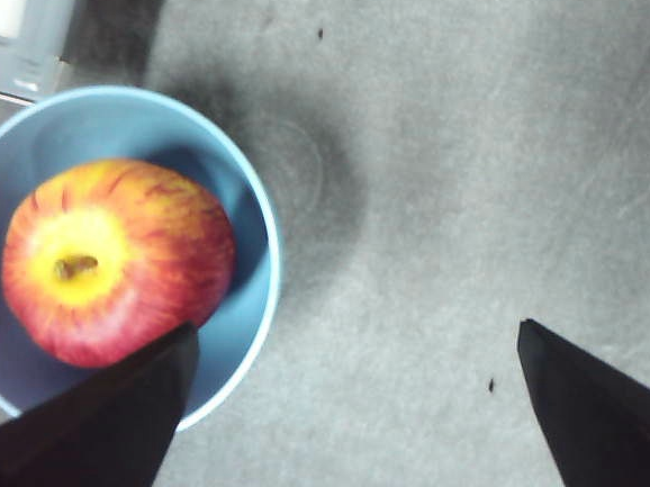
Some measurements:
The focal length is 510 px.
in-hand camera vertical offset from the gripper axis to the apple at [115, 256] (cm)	up by 0.3
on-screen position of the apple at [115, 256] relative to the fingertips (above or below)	above
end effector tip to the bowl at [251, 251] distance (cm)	10.1
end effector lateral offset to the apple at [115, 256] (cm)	left by 7.6
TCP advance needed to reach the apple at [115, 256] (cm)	3.8
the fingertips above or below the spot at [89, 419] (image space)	above
